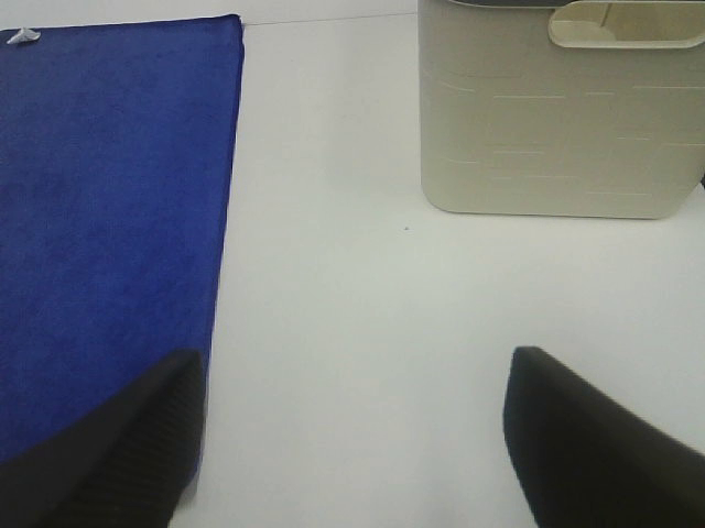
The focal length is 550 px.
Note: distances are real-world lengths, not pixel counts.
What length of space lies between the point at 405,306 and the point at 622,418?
33.4 cm

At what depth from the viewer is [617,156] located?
0.405m

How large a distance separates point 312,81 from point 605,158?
0.326m

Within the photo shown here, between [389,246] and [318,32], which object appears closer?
[389,246]

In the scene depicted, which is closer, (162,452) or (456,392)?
(162,452)

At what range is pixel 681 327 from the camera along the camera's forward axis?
402 millimetres

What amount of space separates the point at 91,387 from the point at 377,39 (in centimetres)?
48.5

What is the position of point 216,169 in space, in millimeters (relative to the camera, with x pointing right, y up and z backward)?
(-129, 71, -521)

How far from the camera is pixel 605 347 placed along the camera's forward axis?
1.293ft

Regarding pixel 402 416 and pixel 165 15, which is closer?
pixel 402 416

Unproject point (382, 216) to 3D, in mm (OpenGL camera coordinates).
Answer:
(26, 25, -480)

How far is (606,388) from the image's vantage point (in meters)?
0.375

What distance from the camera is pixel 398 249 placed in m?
0.457

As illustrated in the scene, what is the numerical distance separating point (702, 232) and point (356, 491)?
34.6cm

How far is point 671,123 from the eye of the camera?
374mm

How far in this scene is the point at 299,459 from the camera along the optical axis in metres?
0.354

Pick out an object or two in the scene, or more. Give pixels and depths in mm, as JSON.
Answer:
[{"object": "cream bin", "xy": [563, 122], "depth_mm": 383}]

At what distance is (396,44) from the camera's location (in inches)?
25.45
